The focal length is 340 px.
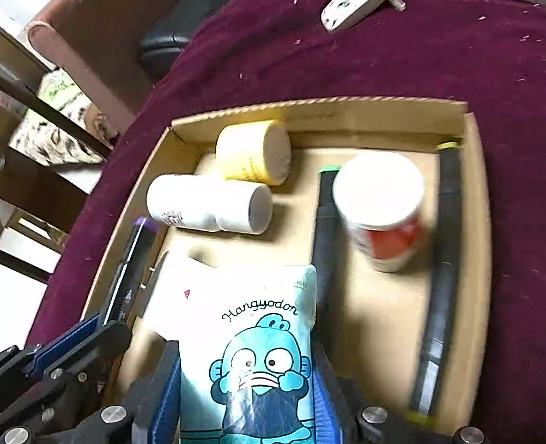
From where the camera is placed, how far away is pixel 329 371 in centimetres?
9.5

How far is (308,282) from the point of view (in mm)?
113

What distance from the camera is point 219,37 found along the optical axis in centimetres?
33.8

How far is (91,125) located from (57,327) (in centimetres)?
133.6

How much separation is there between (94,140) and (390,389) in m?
0.873

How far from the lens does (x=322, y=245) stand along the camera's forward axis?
0.554ft

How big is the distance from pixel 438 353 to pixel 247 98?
23.8 cm

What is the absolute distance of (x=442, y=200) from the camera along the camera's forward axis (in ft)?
0.512

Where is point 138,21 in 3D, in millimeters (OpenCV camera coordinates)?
(-497, -816, 1081)

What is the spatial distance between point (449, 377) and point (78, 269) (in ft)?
0.904

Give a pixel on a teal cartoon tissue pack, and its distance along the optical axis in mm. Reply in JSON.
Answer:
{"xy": [253, 373], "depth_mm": 95}

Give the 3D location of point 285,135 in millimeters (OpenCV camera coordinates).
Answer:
(8, -54, 205)

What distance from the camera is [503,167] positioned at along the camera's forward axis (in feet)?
0.540

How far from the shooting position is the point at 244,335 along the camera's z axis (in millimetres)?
102

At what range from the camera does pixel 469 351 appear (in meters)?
0.103

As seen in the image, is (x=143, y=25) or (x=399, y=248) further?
(x=143, y=25)

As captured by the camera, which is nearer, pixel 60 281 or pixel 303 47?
pixel 60 281

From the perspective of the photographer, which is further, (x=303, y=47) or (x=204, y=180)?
(x=303, y=47)
